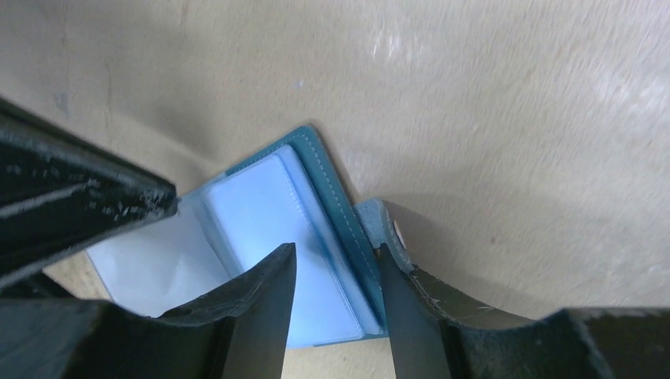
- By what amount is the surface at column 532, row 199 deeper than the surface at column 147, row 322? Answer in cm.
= 8.0
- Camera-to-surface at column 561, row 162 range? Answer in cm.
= 11.3
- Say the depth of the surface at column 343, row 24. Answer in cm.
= 13.1
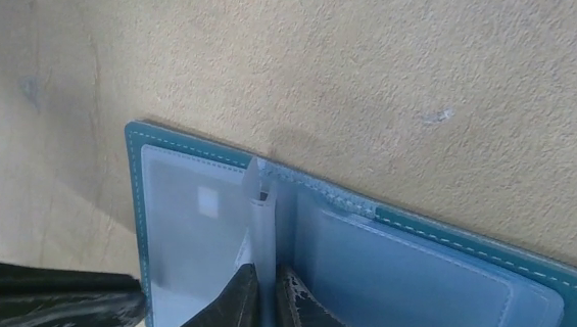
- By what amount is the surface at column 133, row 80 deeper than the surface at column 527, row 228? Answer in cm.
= 6.1
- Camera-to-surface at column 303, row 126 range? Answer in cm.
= 12.9
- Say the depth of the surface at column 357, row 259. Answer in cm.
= 12.8
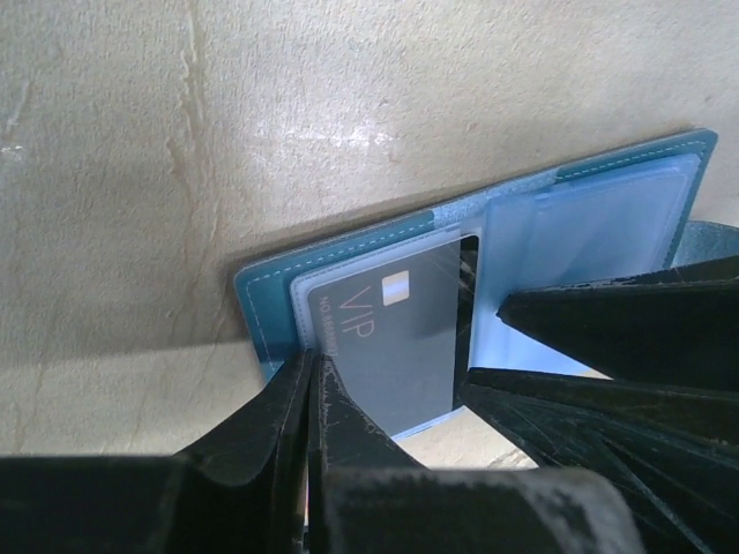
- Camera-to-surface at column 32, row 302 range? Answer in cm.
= 11.9
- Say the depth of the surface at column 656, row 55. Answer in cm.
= 14.6
